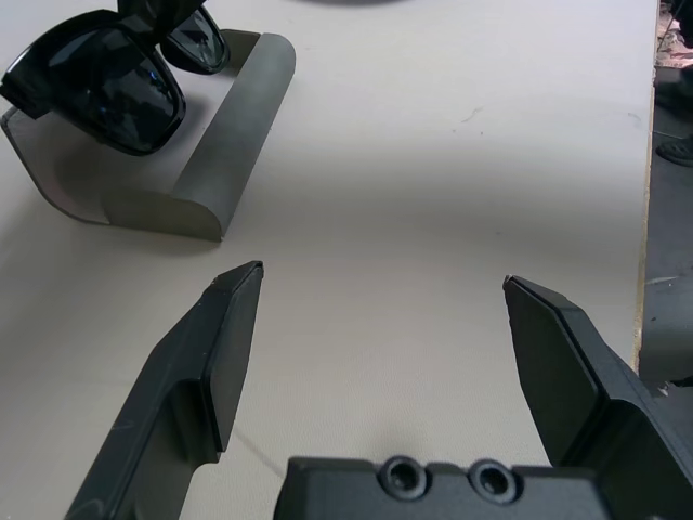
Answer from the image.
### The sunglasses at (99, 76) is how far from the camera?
Around 17.8 cm.

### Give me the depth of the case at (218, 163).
Around 20.5 cm.

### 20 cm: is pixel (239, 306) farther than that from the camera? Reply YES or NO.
NO.

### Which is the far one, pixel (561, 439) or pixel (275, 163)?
Pixel (275, 163).

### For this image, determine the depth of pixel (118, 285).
Around 19.0 cm.

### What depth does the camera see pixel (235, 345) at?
Around 10.1 cm.

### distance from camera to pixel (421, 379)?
Around 17.1 cm.

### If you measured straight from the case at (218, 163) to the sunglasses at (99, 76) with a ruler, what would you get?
Around 5.9 cm.

